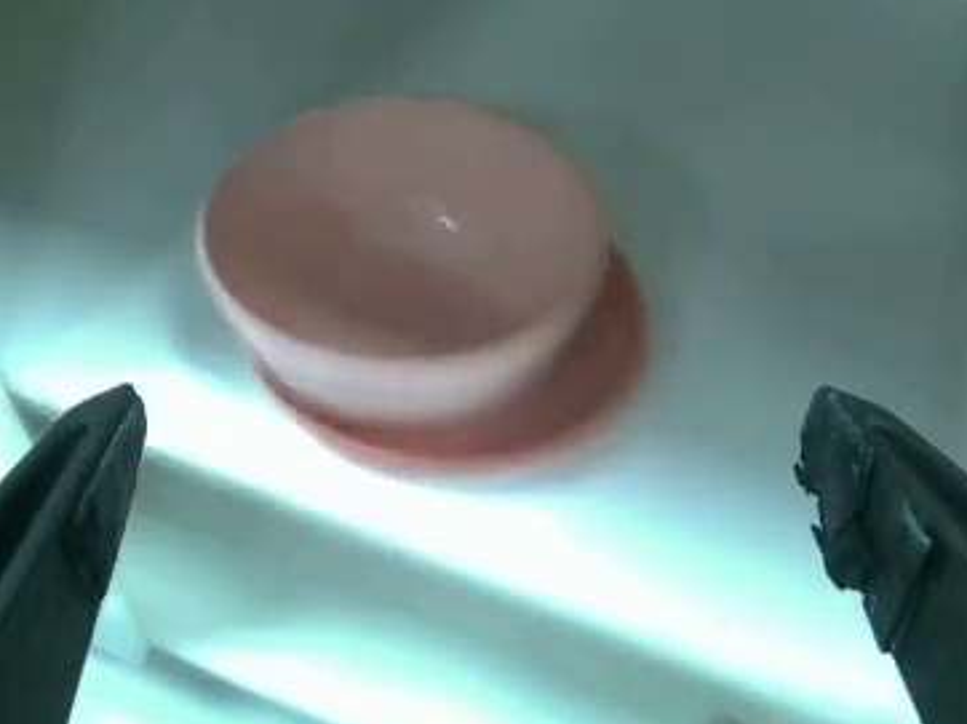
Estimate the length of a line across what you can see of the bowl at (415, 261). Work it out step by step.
Physical size ≈ 12.9 cm
Edges: (302, 116), (515, 390)
Size in the image = √((515 − 302)² + (390 − 116)²) = 347 px
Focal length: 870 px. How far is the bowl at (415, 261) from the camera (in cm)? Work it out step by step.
Depth = focal length × physical size / size in the image = 870 × 12.9 / 347 = 32.3 cm
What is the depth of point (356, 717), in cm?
55.5
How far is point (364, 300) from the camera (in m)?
0.339
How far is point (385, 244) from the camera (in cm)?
33.7
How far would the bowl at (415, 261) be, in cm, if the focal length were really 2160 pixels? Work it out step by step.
Depth = focal length × physical size / size in the image = 2160 × 12.9 / 347 = 80.3 cm
